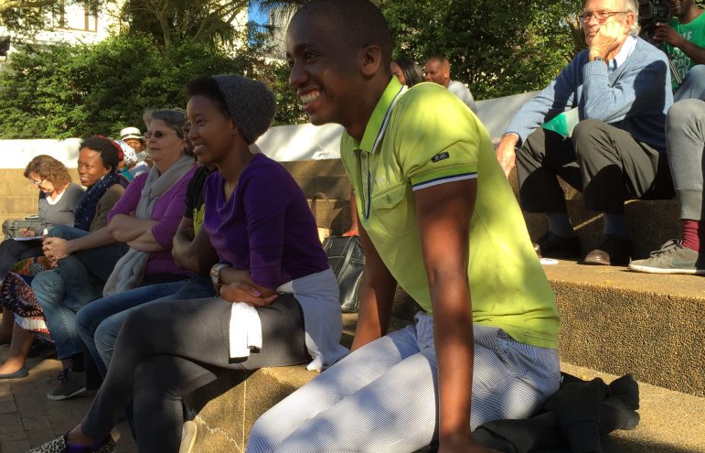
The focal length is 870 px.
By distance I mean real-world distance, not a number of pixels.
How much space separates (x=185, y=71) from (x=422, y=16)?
704 cm

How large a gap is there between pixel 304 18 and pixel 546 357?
3.69 feet

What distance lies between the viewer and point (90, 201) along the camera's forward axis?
6336 millimetres

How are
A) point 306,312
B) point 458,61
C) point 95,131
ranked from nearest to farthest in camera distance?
1. point 306,312
2. point 458,61
3. point 95,131

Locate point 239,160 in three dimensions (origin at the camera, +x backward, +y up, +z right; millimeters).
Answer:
(-3666, 276, -475)

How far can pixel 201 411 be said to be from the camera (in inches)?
156

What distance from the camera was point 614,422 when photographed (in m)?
2.20

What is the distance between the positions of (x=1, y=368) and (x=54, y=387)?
1.81ft

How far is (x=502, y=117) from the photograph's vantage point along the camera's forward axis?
7262 millimetres

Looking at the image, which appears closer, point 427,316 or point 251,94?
point 427,316

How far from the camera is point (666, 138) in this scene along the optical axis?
4015mm

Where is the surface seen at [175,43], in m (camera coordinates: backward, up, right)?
(-18.64, 3.89, -3.77)

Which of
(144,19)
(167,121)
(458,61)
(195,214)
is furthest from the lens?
(144,19)

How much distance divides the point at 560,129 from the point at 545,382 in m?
2.80

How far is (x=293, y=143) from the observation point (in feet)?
33.7

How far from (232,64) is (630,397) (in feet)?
53.1

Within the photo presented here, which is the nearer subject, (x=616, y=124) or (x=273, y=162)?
(x=273, y=162)

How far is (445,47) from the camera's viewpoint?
32.8 ft

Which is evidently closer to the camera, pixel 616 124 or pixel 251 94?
pixel 251 94

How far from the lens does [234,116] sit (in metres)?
3.70

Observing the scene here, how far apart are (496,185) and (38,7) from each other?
21.8m

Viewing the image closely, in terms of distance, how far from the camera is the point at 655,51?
15.3ft

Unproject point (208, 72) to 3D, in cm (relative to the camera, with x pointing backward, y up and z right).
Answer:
(-1631, 286, -267)
